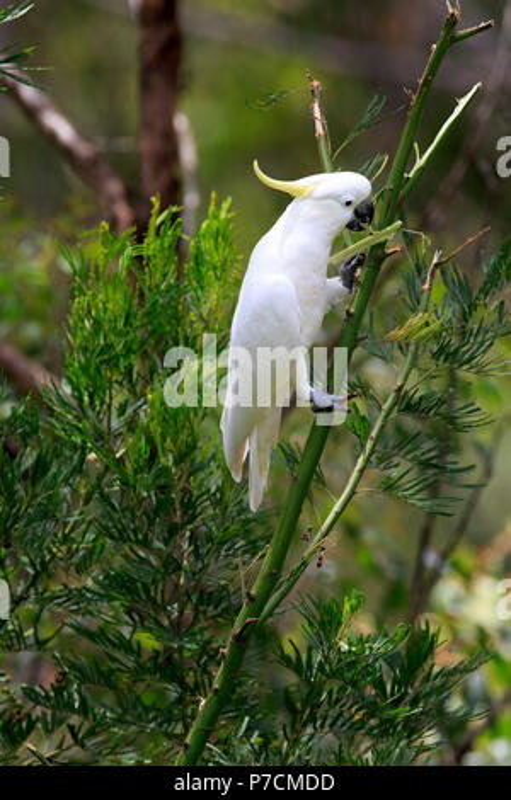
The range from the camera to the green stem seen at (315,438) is 187.7 cm.
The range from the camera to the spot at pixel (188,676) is 206.2 cm.
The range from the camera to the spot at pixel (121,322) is 200.1 cm.
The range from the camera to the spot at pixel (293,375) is 203.5 cm.
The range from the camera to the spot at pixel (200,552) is 201.7 cm.
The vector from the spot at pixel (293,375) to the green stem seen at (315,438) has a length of 18.0 cm.
